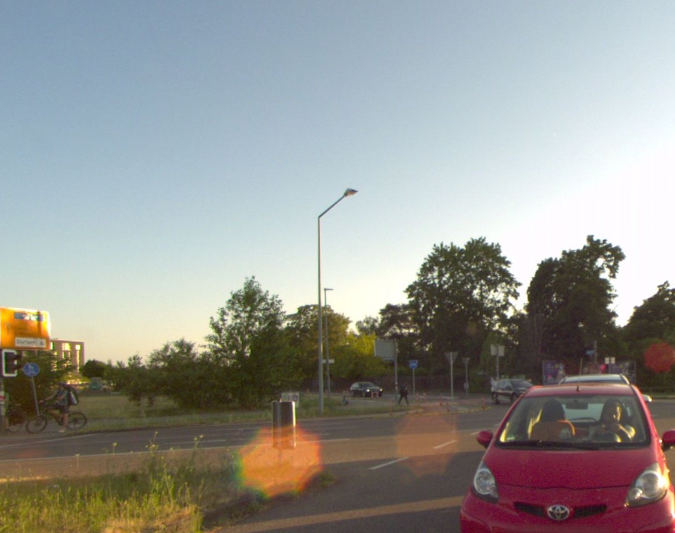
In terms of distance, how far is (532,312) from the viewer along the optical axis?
2080 inches

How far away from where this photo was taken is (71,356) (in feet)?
106

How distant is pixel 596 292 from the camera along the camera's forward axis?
4569 cm

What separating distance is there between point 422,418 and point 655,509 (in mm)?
20179

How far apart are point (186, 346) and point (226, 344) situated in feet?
6.34

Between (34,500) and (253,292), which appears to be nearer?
(34,500)

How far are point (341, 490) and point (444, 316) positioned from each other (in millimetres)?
59415

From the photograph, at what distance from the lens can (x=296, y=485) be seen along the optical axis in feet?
25.2

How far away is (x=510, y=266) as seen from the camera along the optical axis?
6599 cm

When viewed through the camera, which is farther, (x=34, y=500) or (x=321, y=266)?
(x=321, y=266)

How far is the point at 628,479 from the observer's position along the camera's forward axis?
3.17 meters

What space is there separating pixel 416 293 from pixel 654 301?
3263 centimetres

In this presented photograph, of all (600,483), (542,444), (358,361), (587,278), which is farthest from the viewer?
(358,361)

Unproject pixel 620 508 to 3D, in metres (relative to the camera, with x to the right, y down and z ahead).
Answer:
(1.85, 1.57, 2.94)

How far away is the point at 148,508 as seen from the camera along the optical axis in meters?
6.34

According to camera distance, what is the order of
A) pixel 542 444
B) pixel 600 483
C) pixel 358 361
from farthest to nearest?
pixel 358 361 > pixel 542 444 > pixel 600 483

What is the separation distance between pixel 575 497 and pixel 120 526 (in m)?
4.94

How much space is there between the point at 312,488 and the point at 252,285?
2626cm

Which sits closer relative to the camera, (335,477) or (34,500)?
(34,500)

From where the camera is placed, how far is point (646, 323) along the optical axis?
59883mm

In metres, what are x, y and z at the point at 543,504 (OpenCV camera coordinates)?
(1.36, 1.59, 3.16)

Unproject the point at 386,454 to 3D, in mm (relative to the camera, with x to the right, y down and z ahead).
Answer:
(1053, 4181, 11654)

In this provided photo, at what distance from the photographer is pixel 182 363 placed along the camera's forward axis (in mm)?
30766
